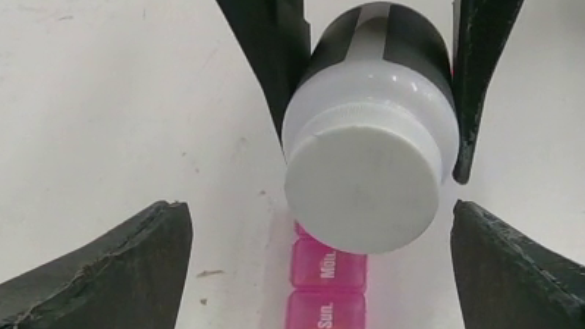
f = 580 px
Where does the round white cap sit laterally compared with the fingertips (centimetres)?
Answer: 1.1 cm to the right
